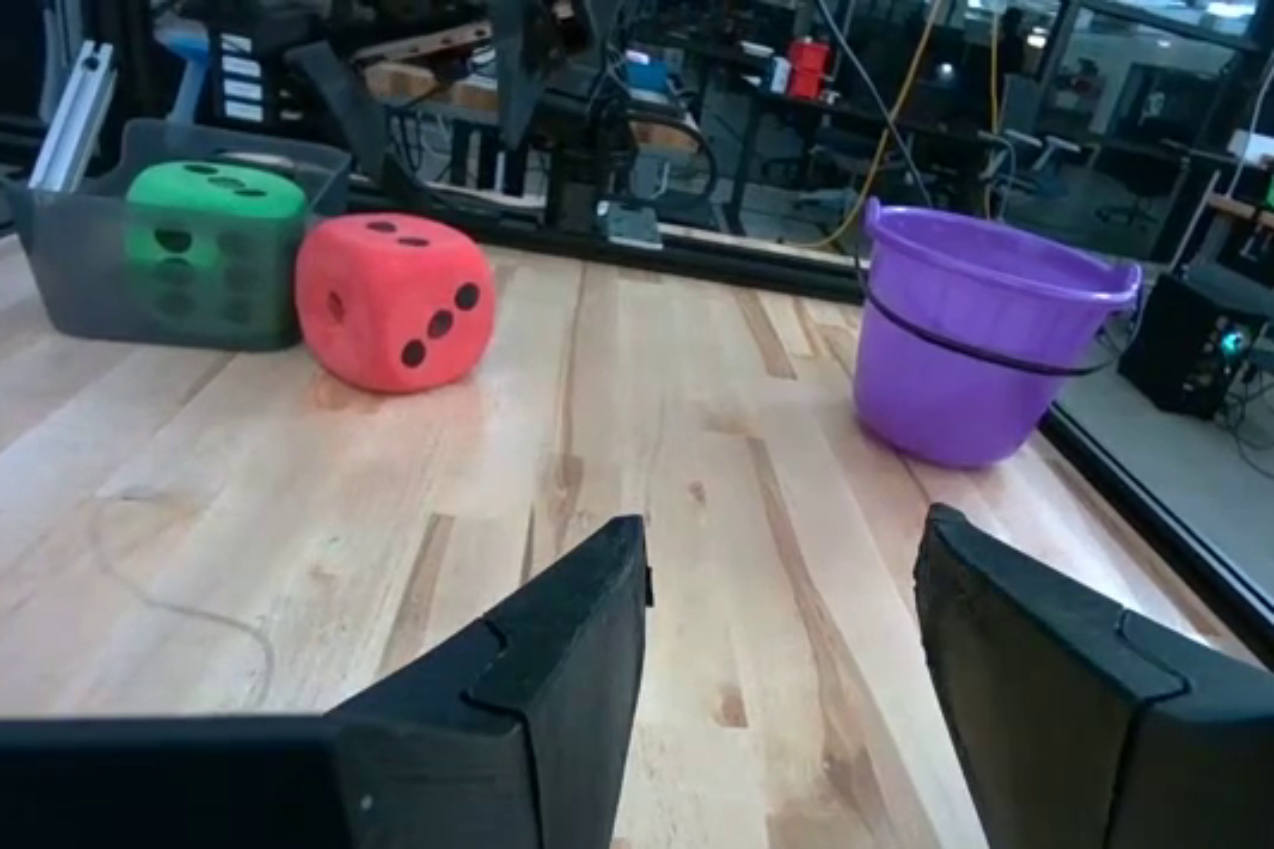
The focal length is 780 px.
distance from camera to the red die located at [395, 297] = 41cm
the red die located at [395, 297] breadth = 11cm
lens-to-green die located at [206, 237] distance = 40cm
the grey tray located at [80, 285] z distance from camera = 41cm
